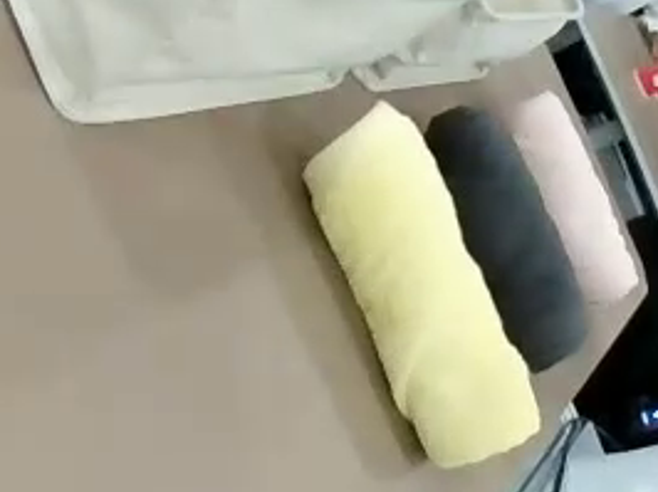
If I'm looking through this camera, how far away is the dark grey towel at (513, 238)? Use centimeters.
65.9 centimeters
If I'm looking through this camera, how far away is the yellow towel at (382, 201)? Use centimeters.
52.4 centimeters
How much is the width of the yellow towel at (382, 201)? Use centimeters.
7.2 centimeters
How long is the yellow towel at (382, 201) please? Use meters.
0.210 meters
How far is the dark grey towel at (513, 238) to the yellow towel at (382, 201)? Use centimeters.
17.0 centimeters
